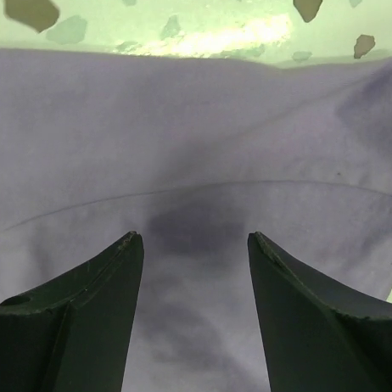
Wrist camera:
The vector from the spot at (20, 163) to the cloth at (175, 144) has a length of 2.8in.
From the lens, the spot at (45, 180) is about 6.0in away.
From the lens, the spot at (379, 215) is about 6.8in away.
Of the spot at (333, 296) and the cloth at (175, 144), the one sitting further away is the cloth at (175, 144).
The range from the camera to the spot at (67, 144) is 5.9in.
Out of the spot at (20, 163) and the spot at (266, 272), closest to the camera is the spot at (266, 272).
